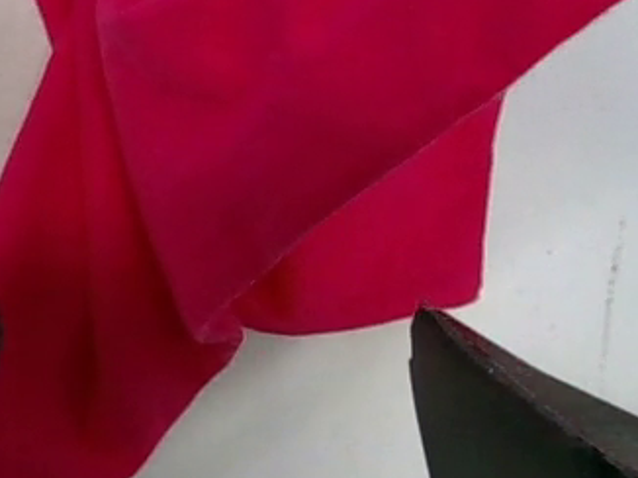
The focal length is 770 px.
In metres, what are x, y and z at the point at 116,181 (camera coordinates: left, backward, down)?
(0.055, -0.202, -0.016)

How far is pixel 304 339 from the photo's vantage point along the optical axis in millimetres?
252

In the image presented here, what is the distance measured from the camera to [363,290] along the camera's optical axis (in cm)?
26.0

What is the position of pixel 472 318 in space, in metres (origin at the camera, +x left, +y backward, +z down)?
(-0.057, -0.298, 0.030)

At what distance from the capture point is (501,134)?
1.033 ft

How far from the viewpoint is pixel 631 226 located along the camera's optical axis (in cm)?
36.1

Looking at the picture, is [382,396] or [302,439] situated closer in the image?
[302,439]

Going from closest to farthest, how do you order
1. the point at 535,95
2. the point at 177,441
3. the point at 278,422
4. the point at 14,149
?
the point at 14,149, the point at 177,441, the point at 278,422, the point at 535,95

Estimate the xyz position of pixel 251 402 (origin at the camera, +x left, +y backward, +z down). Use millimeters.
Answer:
(21, -239, 51)

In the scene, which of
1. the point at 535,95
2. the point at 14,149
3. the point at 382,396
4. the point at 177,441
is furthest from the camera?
the point at 535,95

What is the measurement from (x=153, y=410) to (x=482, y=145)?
15.9cm

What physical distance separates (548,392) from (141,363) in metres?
0.132

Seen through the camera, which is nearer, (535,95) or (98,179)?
(98,179)

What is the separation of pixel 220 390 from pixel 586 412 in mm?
150

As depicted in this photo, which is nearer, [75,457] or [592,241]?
[75,457]

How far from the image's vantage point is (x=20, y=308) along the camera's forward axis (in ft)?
0.633

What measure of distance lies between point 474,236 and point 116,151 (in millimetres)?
146

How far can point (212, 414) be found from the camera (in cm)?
23.0

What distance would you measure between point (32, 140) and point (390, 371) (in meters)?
0.145

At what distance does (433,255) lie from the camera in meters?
0.280

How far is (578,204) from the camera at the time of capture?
340 millimetres

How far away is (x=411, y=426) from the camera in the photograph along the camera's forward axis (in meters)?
0.277
